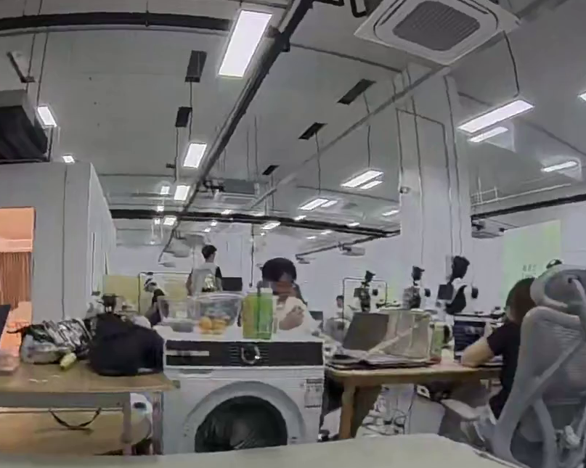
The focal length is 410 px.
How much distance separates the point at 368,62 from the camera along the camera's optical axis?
7246mm

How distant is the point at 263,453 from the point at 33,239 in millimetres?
5710

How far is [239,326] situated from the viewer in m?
1.482

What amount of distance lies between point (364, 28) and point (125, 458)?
11.957 feet

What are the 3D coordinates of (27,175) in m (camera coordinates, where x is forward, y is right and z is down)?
(5.422, -3.897, -1.102)

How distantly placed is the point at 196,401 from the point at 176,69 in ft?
23.559

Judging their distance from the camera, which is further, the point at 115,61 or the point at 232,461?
the point at 115,61

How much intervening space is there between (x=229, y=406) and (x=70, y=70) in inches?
285.22

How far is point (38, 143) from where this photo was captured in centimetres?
524.6

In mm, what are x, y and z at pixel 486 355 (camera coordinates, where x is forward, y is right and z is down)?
(1623, 845, 452)

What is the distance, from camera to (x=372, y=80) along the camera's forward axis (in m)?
7.850

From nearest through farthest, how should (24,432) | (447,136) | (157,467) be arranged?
(157,467) < (24,432) < (447,136)

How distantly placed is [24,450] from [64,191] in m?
5.445

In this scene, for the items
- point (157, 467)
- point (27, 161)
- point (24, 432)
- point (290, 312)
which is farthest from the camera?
point (27, 161)

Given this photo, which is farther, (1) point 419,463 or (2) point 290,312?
(2) point 290,312

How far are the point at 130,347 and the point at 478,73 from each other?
7.738 meters

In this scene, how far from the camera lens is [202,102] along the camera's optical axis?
8.341 meters

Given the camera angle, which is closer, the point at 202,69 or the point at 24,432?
the point at 24,432

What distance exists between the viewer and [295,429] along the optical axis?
4.561ft

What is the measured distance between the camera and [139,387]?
101.7cm

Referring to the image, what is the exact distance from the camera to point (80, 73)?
6634 mm

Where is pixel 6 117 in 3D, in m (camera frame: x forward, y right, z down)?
(4.303, -3.407, -1.707)

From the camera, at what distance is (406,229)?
7242 mm
